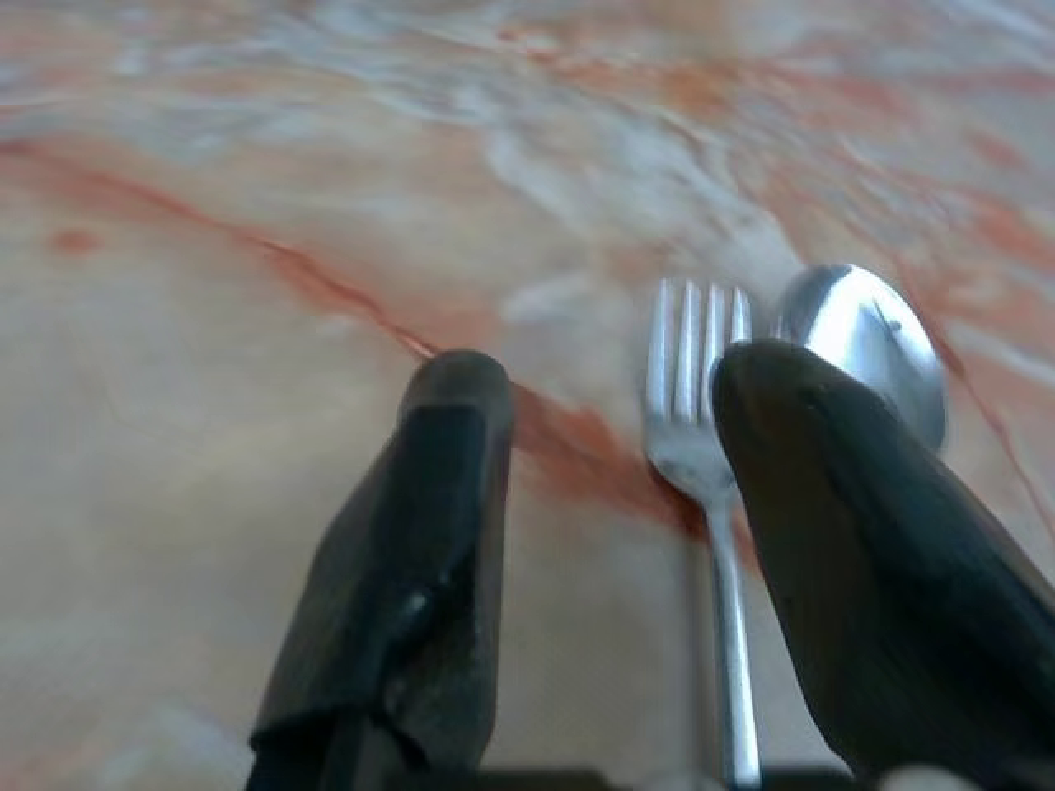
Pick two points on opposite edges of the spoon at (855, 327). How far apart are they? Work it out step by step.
Actual size ≈ 4.4 cm
Edge pixels: (794, 282), (946, 393)
Size in the image = √((946 - 794)² + (393 - 282)²) = 188 px
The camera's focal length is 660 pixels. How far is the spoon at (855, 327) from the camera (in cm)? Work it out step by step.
Depth = focal length × actual size / size in the image = 660 × 4.4 / 188 = 15.4 cm
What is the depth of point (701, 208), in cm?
21.5
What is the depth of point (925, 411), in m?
0.153
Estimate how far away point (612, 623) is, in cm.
12.2
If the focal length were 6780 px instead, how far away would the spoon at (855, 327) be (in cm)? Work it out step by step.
Depth = focal length × actual size / size in the image = 6780 × 4.4 / 188 = 158.7 cm
